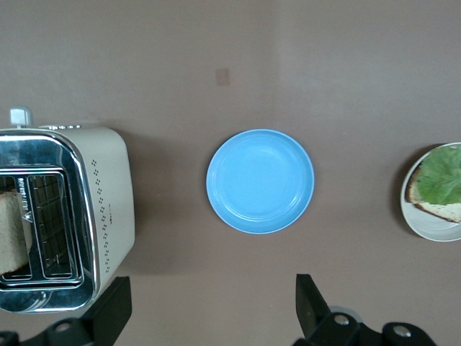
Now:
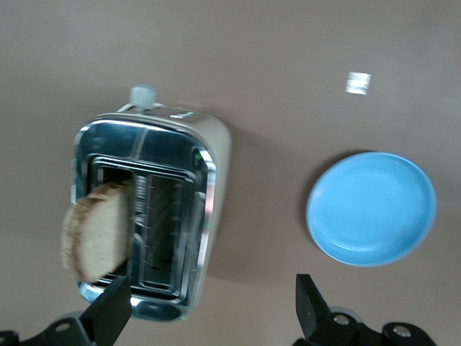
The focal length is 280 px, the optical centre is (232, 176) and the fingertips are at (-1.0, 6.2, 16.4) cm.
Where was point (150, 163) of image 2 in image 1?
[24, 166]
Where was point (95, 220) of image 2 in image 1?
out of view
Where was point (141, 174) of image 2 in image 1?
[20, 176]
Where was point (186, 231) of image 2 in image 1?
[73, 219]
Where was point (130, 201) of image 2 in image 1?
[18, 204]
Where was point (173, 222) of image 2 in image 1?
[62, 215]
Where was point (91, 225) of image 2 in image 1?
out of view
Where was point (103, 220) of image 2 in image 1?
out of view
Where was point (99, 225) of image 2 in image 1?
out of view
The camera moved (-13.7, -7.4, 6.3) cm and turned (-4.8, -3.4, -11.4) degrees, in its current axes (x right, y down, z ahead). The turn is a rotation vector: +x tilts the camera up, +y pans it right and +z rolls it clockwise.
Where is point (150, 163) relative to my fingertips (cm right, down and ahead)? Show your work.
Same point in image 1: (24, 166)
Lens distortion: small
Corrected for the turn = (24, 166) rotated by (4.8, 3.4, 11.4) degrees = (54, 105)
Parallax in x = 54 − 150 = -96 px
Pixels from centre = 54 − 232 = -178 px
Depth = (focal length × move right − pixels from centre × move ahead) ÷ parallax = (280 × (-13.7) − (-178) × 6.3) ÷ (-96) = (-3836 − (-1121.4)) ÷ (-96) = -2714.6 ÷ (-96) = 28.3 cm
Right of the camera ≈ -8.4 cm
Down from the camera ≈ -1.2 cm
Offset = (right, down, depth) − fingertips = (-8.4, -1.2, 28.3) − (-1.0, 6.2, 16.4) = (-7.4, -7.4, 11.9) cm
Between the fingers? no
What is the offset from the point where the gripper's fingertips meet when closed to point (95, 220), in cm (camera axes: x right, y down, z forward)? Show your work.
Same point in image 1: out of view, so can't triangulate
Depth by eye ≈ 26.7 cm
Right of the camera = (x − centre x) × depth ÷ focal length = (95 − 232) × 26.7 ÷ 280 = -13.1 cm
Down from the camera = (y − centre y) × depth ÷ focal length = (220 − 176) × 26.7 ÷ 280 = 4.2 cm
Offset = (right, down, depth) − fingertips = (-13.1, 4.2, 26.7) − (-1.0, 6.2, 16.4) = (-12.1, -2.0, 10.3) cm
Between the fingers? no
